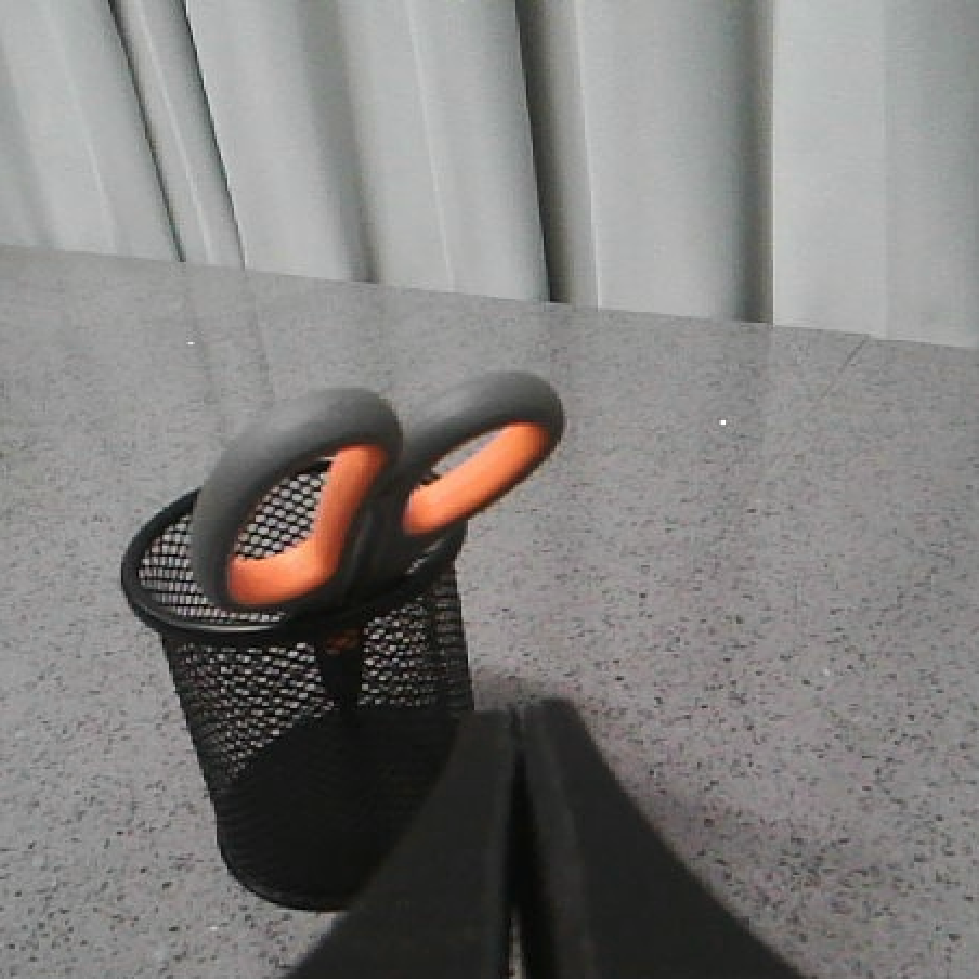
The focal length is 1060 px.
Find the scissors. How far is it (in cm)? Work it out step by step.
Location: (382, 510)
Edges: (193, 539), (561, 426)
Size in the image = sqrt((561 - 193)**2 + (539 - 426)**2) = 385 px
Real size ~ 7.6 cm
Distance = focal length * real size / size in the image = 1060 * 7.6 / 385 = 20.9 cm
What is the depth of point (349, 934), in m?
0.073
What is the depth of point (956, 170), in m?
0.567
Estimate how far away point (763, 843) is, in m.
0.296
